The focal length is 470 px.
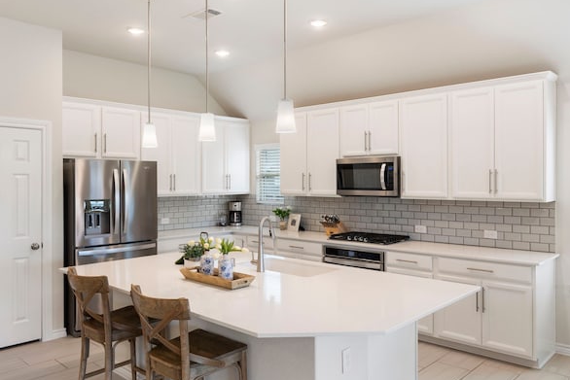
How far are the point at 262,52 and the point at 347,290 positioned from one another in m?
3.40

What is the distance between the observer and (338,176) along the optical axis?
5287mm

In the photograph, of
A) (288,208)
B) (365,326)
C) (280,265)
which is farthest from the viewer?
(288,208)

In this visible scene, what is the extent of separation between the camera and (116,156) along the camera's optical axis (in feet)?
17.2

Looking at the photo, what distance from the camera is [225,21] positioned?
4.31m

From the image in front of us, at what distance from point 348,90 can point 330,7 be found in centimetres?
159

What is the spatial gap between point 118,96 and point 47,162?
145 cm

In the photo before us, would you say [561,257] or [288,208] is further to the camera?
[288,208]

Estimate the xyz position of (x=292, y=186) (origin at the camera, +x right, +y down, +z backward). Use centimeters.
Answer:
(9, -5, -585)

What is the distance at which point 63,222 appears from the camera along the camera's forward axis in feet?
15.4

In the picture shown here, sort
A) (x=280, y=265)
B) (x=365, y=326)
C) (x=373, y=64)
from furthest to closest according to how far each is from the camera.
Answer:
(x=373, y=64) > (x=280, y=265) > (x=365, y=326)

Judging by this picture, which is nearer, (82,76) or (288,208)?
(82,76)

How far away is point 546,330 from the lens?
4.00 meters

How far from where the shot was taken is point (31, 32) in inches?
174

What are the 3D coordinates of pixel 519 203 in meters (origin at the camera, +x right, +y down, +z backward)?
(2.17, 0.13, -4.37)

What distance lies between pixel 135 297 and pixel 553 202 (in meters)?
3.67

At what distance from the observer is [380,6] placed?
3907mm

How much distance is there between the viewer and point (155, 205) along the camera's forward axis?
17.0 feet

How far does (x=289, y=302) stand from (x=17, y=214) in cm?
319

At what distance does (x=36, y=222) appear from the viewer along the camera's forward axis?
4.51 m

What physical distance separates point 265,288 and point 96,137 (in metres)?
3.16

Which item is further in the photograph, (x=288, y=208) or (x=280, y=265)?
(x=288, y=208)

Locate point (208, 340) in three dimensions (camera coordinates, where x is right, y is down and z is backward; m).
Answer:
(-0.43, 0.84, -2.63)
